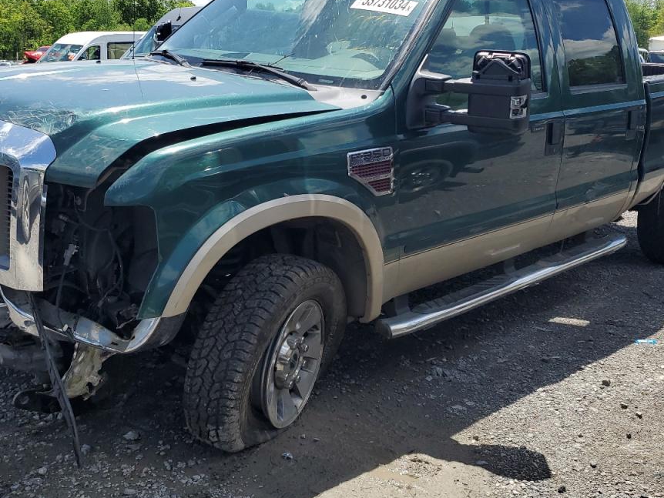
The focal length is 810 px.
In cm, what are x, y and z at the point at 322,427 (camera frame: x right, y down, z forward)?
(-5, 82, 377)

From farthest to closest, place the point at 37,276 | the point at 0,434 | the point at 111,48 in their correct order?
1. the point at 111,48
2. the point at 0,434
3. the point at 37,276

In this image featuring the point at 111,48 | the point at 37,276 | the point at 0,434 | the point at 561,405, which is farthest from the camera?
the point at 111,48

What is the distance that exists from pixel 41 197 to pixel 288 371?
1.30 meters

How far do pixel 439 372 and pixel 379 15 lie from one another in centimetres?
192

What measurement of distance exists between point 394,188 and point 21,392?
5.96 feet

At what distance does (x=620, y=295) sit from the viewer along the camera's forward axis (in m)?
5.88

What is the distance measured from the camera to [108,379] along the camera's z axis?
3338mm

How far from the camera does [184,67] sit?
161 inches

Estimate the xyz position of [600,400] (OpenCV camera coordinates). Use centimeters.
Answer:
(138, 78, 426)

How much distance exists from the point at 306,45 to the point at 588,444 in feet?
7.64

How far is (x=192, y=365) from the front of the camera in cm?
326

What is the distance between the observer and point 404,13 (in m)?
3.98

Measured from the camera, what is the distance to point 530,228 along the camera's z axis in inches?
185

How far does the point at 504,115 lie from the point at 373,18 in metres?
1.00

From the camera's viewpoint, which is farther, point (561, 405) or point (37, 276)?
point (561, 405)

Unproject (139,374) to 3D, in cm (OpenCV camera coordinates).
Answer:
(-97, 63, 413)

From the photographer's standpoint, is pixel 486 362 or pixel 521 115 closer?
pixel 521 115

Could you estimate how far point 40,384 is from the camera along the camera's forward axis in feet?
11.0

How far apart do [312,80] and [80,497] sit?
208 centimetres

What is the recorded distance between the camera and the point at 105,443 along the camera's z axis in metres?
3.51

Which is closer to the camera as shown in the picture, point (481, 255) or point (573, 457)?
point (573, 457)

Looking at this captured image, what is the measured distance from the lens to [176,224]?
2890mm
